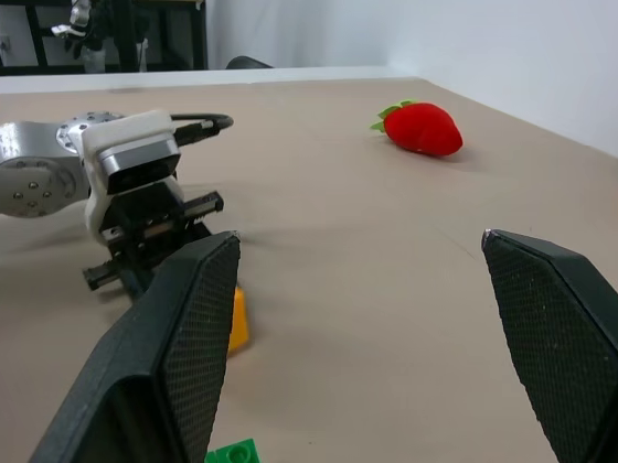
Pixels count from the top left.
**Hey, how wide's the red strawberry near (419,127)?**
About 5.9cm.

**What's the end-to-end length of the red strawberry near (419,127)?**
About 9.3cm.

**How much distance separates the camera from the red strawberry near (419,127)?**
About 51.4cm.

